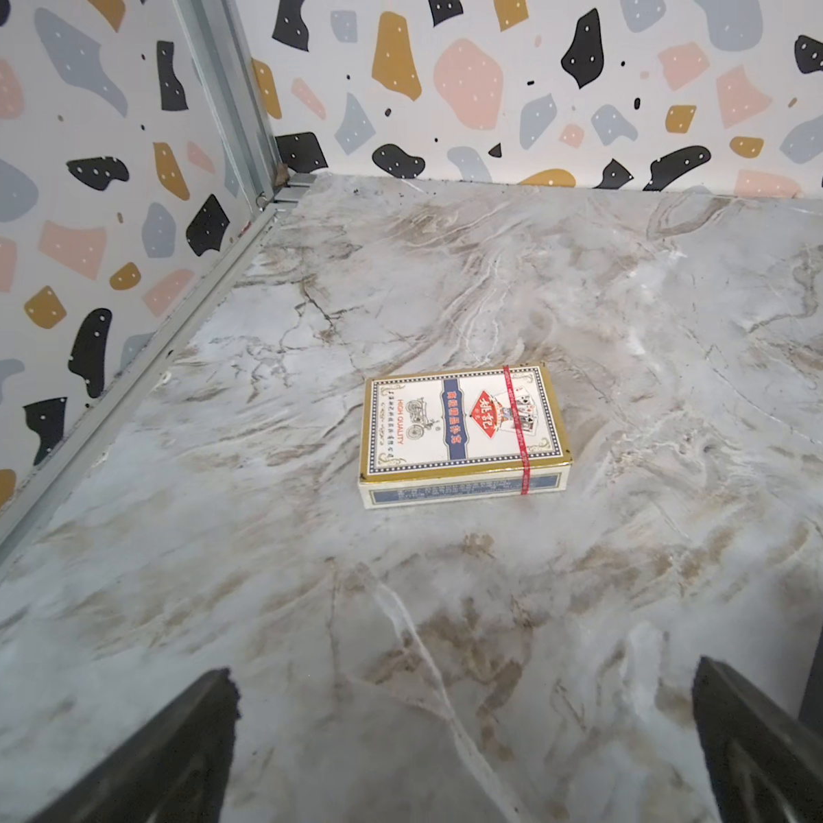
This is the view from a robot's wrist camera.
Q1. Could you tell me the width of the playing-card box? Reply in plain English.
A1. I'd estimate 0.060 metres.

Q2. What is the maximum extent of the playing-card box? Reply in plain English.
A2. 0.089 metres end to end.

